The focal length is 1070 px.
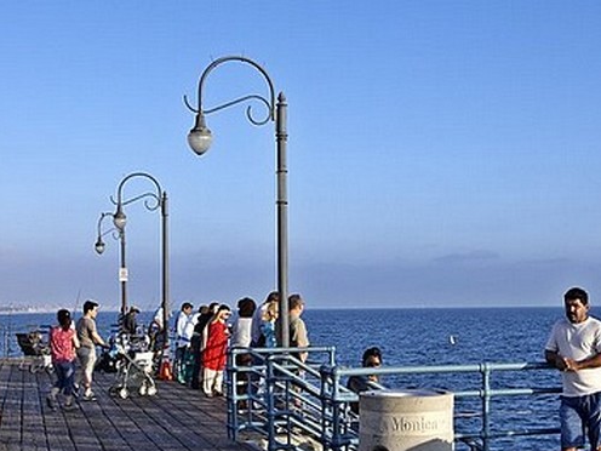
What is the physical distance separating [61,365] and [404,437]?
407 inches

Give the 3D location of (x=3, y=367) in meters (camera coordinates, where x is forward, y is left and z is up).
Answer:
(27.98, 7.62, -3.67)

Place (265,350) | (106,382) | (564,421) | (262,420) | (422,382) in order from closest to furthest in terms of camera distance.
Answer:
1. (564,421)
2. (265,350)
3. (262,420)
4. (106,382)
5. (422,382)

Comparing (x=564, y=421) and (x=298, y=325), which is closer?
(x=564, y=421)

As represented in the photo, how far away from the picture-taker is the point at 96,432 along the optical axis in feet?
46.4

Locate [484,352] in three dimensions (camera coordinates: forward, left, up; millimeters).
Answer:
(64954, -11226, -7750)

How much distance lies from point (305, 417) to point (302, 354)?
81cm

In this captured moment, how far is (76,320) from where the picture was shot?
59.7 feet

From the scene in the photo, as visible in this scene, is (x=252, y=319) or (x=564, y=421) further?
(x=252, y=319)

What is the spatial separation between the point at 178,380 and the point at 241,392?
596 cm

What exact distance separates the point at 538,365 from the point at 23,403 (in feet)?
38.8

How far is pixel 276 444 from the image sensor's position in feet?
35.9

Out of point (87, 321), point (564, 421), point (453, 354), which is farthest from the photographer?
point (453, 354)

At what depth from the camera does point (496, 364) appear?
28.6 ft

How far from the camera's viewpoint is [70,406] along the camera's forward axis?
17.1 metres

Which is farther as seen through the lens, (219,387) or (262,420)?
(219,387)

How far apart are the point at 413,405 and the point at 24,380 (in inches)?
701

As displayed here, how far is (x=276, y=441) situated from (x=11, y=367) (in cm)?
1819

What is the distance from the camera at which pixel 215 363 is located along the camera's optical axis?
19393mm

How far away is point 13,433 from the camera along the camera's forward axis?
14.0 m

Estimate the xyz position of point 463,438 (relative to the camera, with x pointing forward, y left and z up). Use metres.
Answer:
(8.61, -1.32, -1.73)

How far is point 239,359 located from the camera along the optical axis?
15.5m

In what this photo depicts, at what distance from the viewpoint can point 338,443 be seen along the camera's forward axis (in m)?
8.42
